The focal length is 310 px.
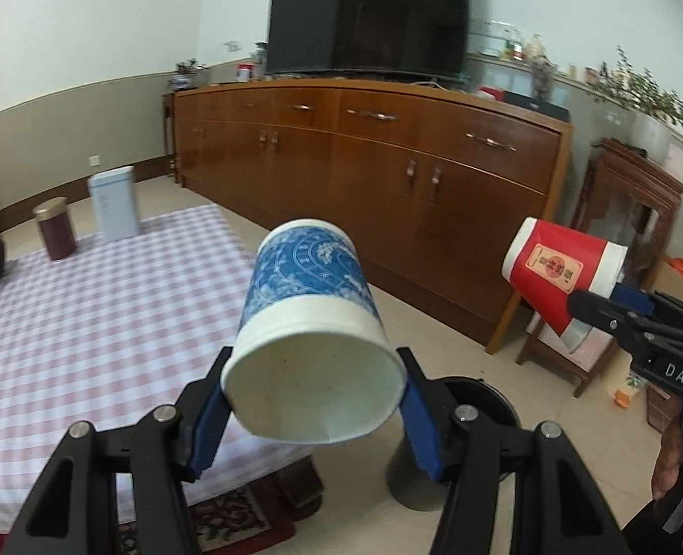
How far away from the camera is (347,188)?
3.676 ft

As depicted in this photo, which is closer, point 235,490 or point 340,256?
point 340,256

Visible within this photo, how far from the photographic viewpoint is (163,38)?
1.692 m

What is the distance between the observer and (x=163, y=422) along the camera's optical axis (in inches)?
2.57

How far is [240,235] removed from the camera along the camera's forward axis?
1.485 m

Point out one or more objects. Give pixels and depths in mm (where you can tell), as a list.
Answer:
- blue paper cup (313, 334)
- maroon tin (54, 229): 355 mm
- pale blue box (114, 204): 420 mm
- counter (72, 314): 285 mm

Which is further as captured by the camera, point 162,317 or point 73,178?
point 73,178

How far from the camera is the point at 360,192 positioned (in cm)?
109.1

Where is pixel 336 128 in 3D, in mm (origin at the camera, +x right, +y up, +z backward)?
(-9, 548, -1043)

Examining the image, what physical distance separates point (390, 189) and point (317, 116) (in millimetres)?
418

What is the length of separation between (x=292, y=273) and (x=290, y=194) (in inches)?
51.46

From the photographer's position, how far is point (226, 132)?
1486 mm

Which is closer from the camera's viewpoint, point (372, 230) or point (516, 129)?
point (516, 129)

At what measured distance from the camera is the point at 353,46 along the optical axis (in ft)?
3.627

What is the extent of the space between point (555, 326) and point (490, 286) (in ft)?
2.613

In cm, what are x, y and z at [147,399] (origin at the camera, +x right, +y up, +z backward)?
(-17.2, -11.2, -22.1)

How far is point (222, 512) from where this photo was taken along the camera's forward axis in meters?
0.398

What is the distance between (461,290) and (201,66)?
255.9 centimetres
